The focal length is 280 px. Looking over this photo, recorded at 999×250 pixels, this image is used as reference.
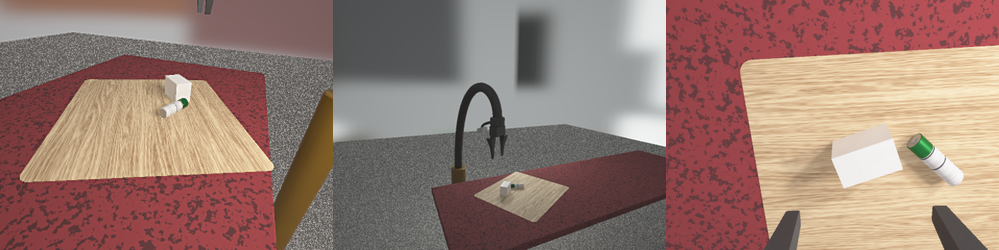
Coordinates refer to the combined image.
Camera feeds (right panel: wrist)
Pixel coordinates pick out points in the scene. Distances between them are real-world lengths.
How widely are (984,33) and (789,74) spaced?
0.20 metres

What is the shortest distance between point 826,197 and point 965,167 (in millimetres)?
168

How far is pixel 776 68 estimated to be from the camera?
0.29 m

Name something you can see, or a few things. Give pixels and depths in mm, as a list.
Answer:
- battery (935, 160): 296 mm
- block (865, 156): 271 mm

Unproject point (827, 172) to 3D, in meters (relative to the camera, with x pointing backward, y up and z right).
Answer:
(-0.328, -0.056, -0.006)

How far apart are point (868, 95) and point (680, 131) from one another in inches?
8.29

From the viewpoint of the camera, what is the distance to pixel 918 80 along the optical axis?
28.8 cm

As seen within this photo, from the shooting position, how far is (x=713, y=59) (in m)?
0.29

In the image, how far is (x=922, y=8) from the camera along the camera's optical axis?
0.26 meters

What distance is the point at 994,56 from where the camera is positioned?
0.908 feet

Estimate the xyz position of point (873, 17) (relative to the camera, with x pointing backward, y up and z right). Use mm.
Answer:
(-269, 105, 40)

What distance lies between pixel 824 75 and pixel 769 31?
0.07m

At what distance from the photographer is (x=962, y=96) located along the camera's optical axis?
0.29 meters

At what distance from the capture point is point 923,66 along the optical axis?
28.3 centimetres

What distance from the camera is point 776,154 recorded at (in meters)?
0.32
